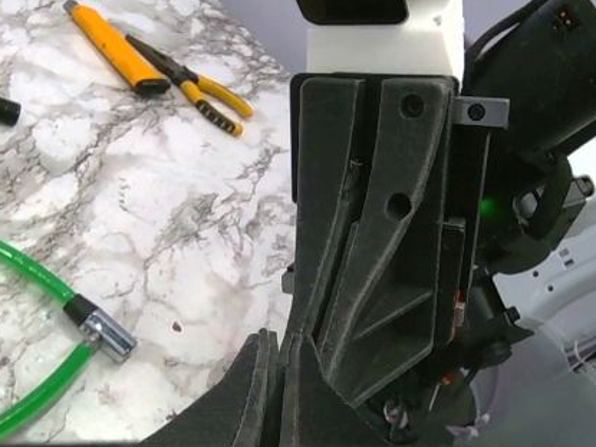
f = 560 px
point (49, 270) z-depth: 43.7 centimeters.
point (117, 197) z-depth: 51.7 centimeters.
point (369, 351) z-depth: 19.6 centimeters.
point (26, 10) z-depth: 59.0 centimeters.
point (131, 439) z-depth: 39.6 centimeters.
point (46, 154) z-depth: 50.0 centimeters.
